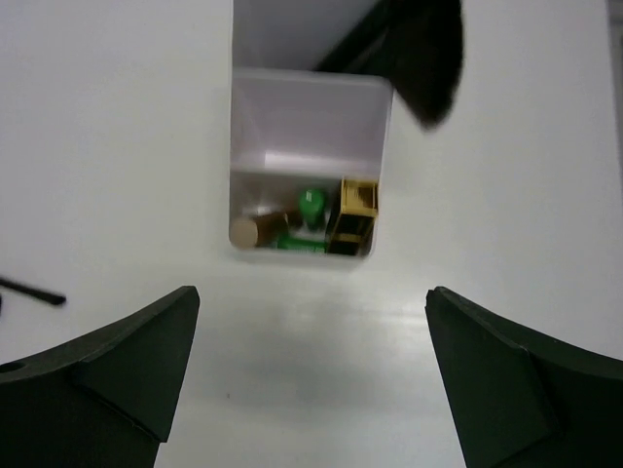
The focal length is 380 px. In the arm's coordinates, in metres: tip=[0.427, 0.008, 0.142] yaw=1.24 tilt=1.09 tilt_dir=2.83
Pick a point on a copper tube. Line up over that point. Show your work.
Copper tube: pixel (255, 231)
Where the gripper would land: (323, 311)
Error right in the picture ≈ -0.038 m
Error up in the picture ≈ 0.045 m
Picture right, in the arm's axes = (cos(yaw), sin(yaw)) = (cos(1.24), sin(1.24)) = (0.325, 0.946)
Picture up, in the arm's axes = (-sin(yaw), cos(yaw)) = (-0.946, 0.325)
Move = error right × picture right + error up × picture up = -0.038 × (0.325, 0.946) + 0.045 × (-0.946, 0.325) = (-0.055, -0.021) m
New position = tip + move = (0.427, 0.008) + (-0.055, -0.021) = (0.372, -0.013) m
Distance to move = √((-0.055)² + (-0.021)²) = 0.059 m
Lined up before the move (within 0.02 m)? 0.059 ≥ 0.02, so no
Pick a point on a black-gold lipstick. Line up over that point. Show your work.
Black-gold lipstick: pixel (355, 215)
Where the gripper would land: (323, 311)
Error right in the picture ≈ 0.023 m
Error up in the picture ≈ 0.051 m
Picture right, in the arm's axes = (cos(yaw), sin(yaw)) = (cos(1.24), sin(1.24)) = (0.325, 0.946)
Picture up, in the arm's axes = (-sin(yaw), cos(yaw)) = (-0.946, 0.325)
Move = error right × picture right + error up × picture up = 0.023 × (0.325, 0.946) + 0.051 × (-0.946, 0.325) = (-0.041, 0.038) m
New position = tip + move = (0.427, 0.008) + (-0.041, 0.038) = (0.386, 0.046) m
Distance to move = √((-0.041)² + 0.038²) = 0.056 m
Lined up before the move (within 0.02 m)? 0.056 ≥ 0.02, so no
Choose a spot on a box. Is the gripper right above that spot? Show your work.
Box: pixel (307, 128)
Where the gripper would land: (323, 311)
Error right in the picture ≈ -0.008 m
Error up in the picture ≈ 0.129 m
Picture right, in the arm's axes = (cos(yaw), sin(yaw)) = (cos(1.24), sin(1.24)) = (0.325, 0.946)
Picture up, in the arm's axes = (-sin(yaw), cos(yaw)) = (-0.946, 0.325)
Move = error right × picture right + error up × picture up = -0.008 × (0.325, 0.946) + 0.129 × (-0.946, 0.325) = (-0.125, 0.034) m
New position = tip + move = (0.427, 0.008) + (-0.125, 0.034) = (0.302, 0.042) m
Distance to move = √((-0.125)² + 0.034²) = 0.130 m
Lined up (within 0.02 m)? 0.130 ≥ 0.02, so no
